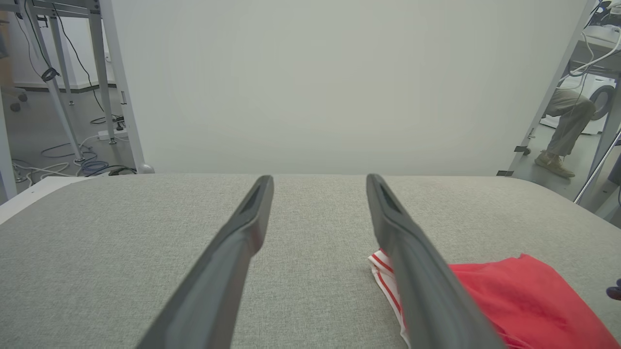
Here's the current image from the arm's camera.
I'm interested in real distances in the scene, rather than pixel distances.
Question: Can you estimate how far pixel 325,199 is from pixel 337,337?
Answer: Approximately 21.2 centimeters.

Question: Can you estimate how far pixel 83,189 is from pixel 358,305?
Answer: Approximately 47.4 centimeters.

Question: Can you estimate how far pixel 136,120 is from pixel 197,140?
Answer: Approximately 16.7 centimeters.

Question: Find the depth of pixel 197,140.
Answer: Approximately 68.2 centimeters.

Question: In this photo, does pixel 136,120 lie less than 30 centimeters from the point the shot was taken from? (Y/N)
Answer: N.

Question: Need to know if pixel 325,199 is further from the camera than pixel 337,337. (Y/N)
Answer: Y.

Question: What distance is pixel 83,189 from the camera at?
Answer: Approximately 39.1 centimeters.

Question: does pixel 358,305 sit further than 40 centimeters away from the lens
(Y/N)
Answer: N.

